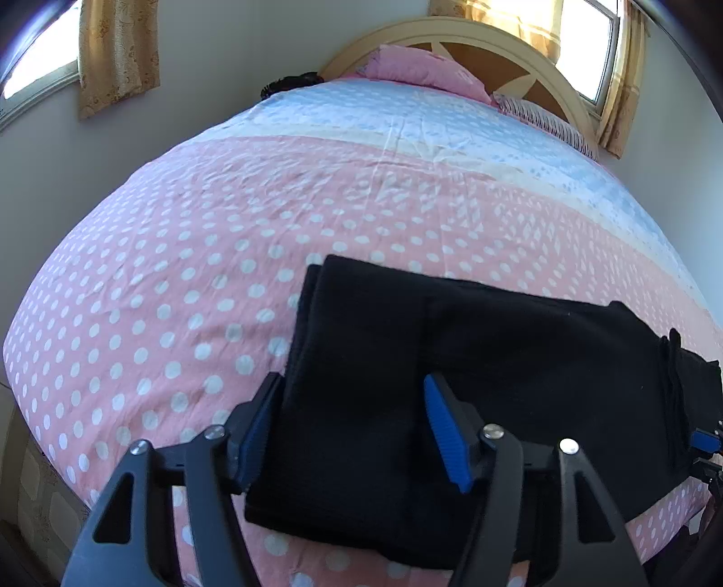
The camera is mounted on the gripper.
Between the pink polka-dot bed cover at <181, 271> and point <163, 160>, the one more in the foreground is the pink polka-dot bed cover at <181, 271>.
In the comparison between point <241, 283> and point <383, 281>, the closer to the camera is point <383, 281>.
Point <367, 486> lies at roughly 8.0 cm from the camera.
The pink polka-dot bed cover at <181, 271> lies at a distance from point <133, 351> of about 6.0 cm.
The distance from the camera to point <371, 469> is 8.3 cm.
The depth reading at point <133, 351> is 11.6 cm.
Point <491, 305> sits 12.2 cm from the camera.
